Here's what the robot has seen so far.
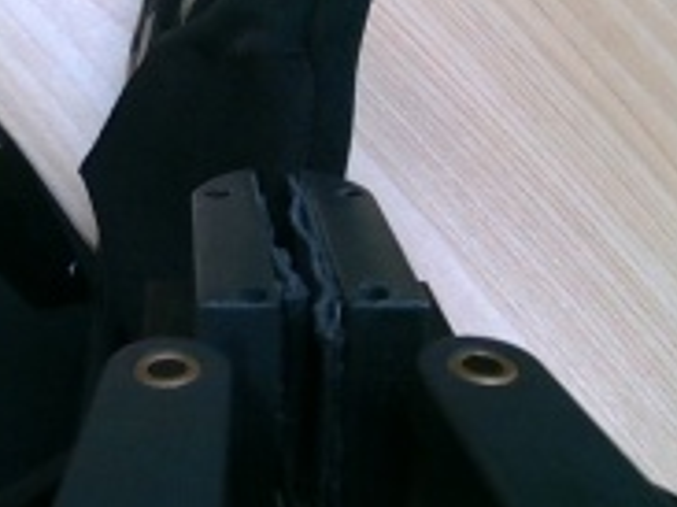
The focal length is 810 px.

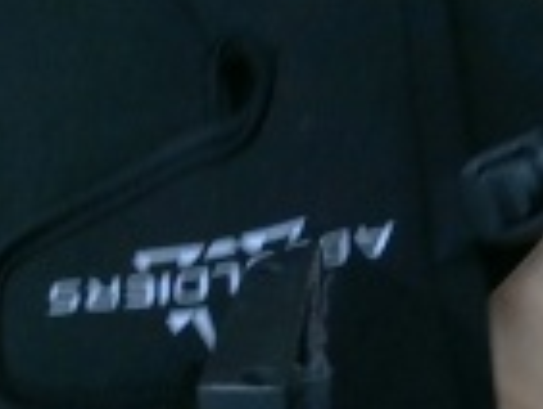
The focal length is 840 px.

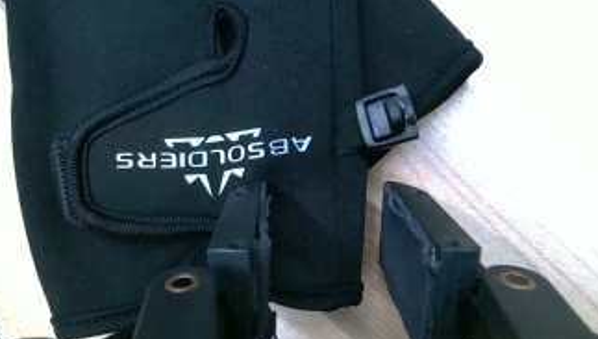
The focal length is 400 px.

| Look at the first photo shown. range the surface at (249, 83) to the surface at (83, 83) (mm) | 92 |
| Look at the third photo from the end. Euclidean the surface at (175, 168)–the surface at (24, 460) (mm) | 70 |
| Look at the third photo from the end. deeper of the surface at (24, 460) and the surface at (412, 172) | surface at (412, 172) |
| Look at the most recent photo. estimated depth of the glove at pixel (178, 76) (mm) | 95 |
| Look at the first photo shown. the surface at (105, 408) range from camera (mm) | 64 |
